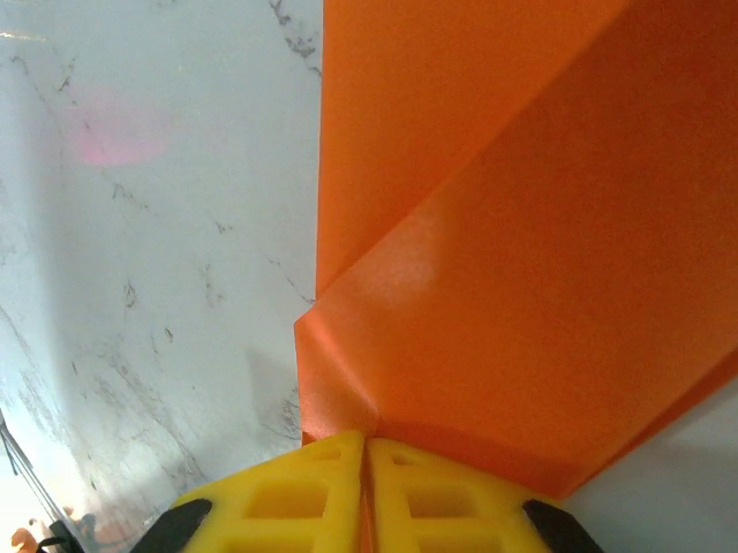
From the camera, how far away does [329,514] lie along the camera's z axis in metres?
0.061

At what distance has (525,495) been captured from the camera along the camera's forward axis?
0.215 ft

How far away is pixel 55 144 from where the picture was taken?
0.165 m

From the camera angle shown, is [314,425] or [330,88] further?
[314,425]

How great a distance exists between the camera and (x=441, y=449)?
78 mm

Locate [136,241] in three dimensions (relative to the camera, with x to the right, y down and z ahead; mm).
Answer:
(-73, -12, 141)

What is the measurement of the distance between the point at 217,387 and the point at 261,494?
70 millimetres

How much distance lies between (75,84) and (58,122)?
0.086 ft

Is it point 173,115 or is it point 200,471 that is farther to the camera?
point 200,471

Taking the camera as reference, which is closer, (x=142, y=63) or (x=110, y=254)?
(x=142, y=63)

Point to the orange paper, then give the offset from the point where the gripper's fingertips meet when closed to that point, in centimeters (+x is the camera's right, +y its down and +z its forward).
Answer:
(519, 230), offset (1.8, -4.2, -3.6)

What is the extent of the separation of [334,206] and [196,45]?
50 mm

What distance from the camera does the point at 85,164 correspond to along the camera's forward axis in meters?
0.151

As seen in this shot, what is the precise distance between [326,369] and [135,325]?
10.4 cm

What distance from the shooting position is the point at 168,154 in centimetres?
11.4

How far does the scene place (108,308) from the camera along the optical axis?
0.578 feet

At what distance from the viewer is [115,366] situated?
191 mm

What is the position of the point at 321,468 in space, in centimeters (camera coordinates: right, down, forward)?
(-0.8, 3.1, 7.4)
